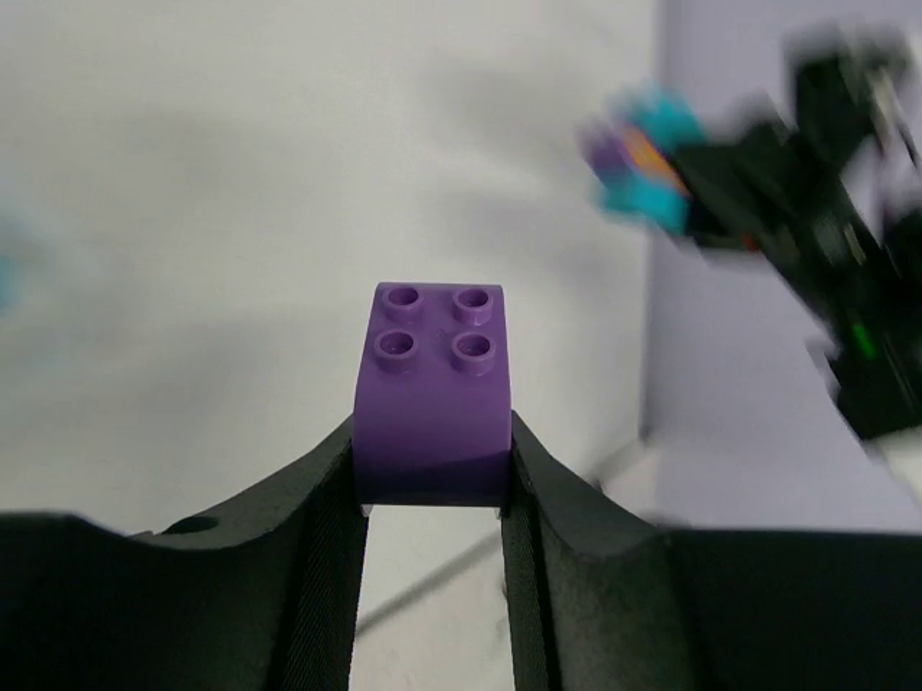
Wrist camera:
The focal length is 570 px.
Input: Ignore everything else; how wide is the purple brick at column 434, row 392? Tell me briefly.
Output: 0.032 m, roughly.
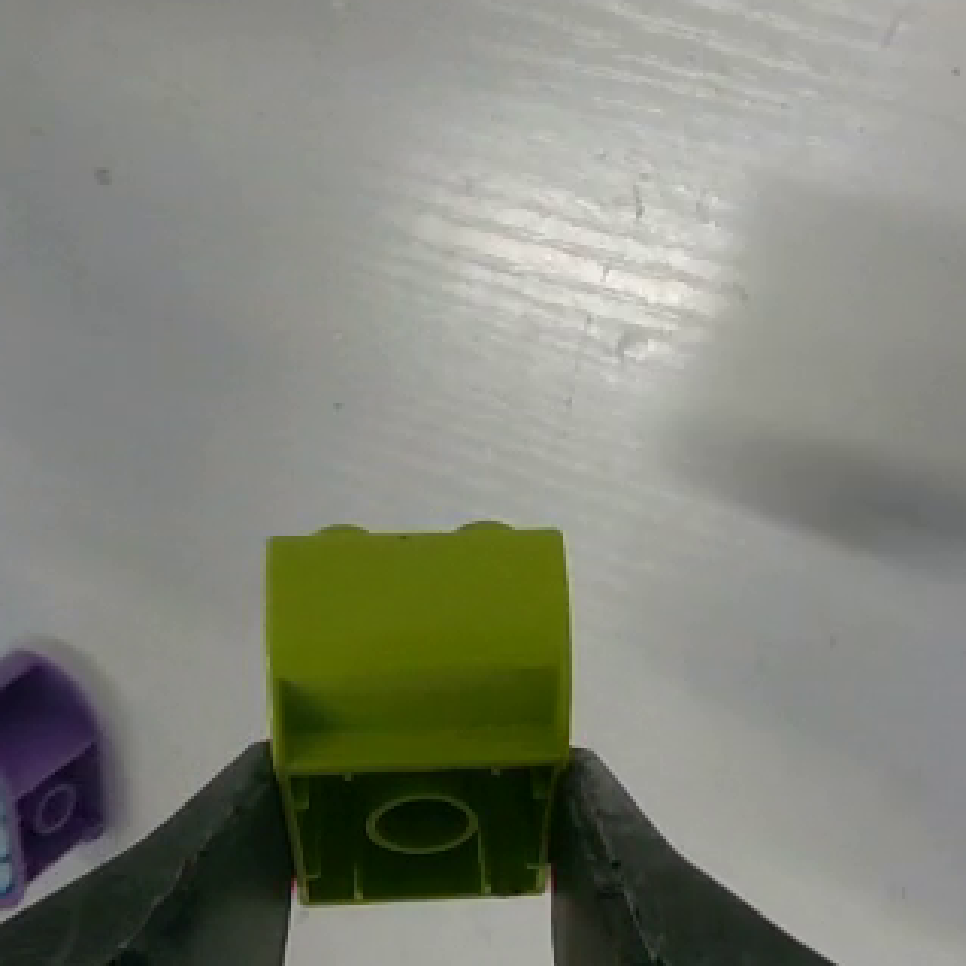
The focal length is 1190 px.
Input: Ignore everything else; how wide is the glossy lime green brick at column 419, row 646? Tell me briefly.
Output: 0.031 m, roughly.
